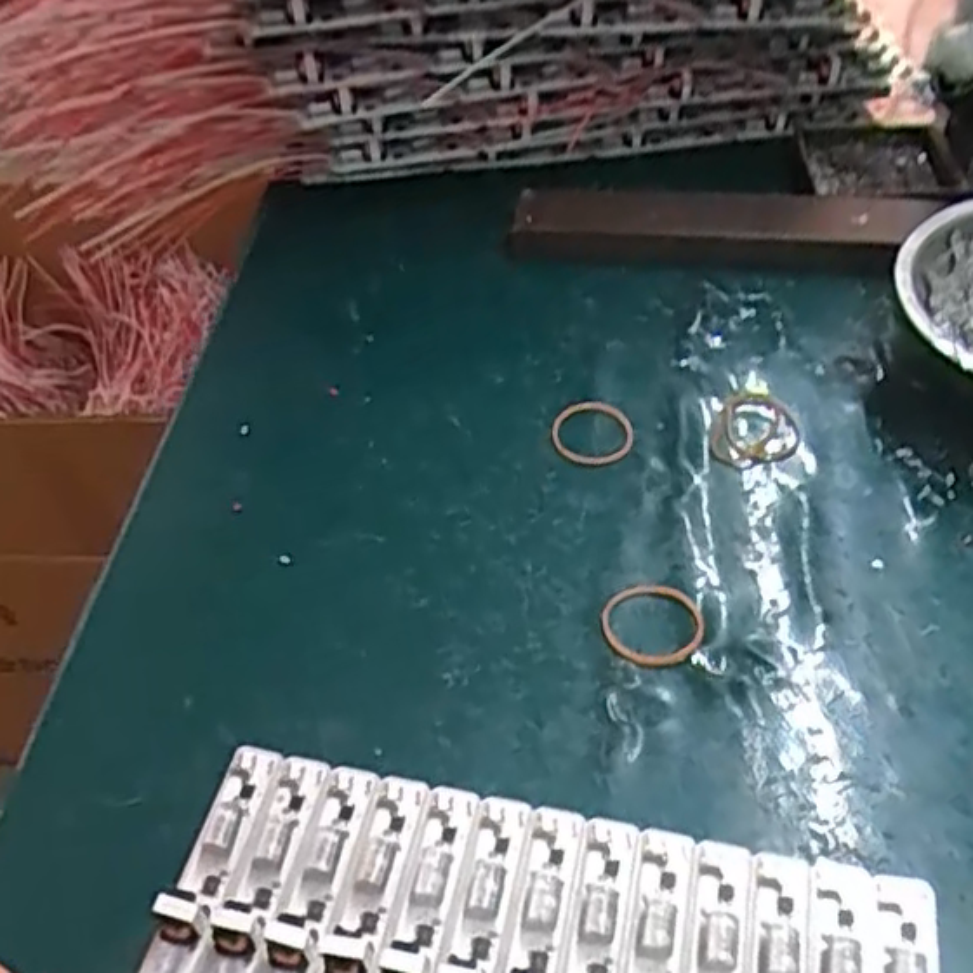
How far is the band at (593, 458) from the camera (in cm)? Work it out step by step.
Endpoints: (550, 433), (634, 433)
Real span ≈ 3.2 cm
Apparent span = 634 − 550 = 84 px
Focal length ≈ 1020 px
Depth = focal length × real span / apparent span = 1020 × 3.2 / 84 = 38.9 cm
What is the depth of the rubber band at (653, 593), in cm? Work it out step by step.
Endpoints: (599, 624), (704, 624)
Real span ≈ 3.3 cm
Apparent span = 704 − 599 = 105 px
Depth = focal length × real span / apparent span = 1020 × 3.3 / 105 = 32.1 cm
